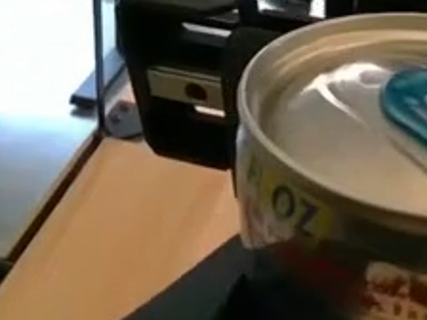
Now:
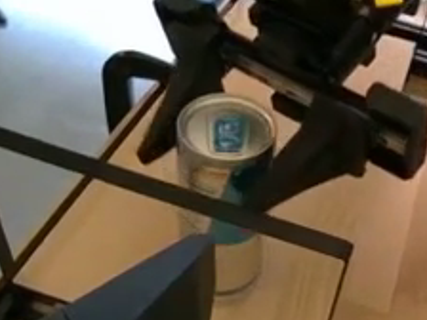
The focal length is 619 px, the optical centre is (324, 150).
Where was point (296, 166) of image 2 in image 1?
moved
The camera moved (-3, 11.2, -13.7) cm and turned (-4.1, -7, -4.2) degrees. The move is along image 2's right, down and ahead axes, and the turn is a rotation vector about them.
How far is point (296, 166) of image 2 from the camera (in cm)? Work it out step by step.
Match in image 1: it moved, so can't triangulate
Estimated depth ≈ 31.6 cm
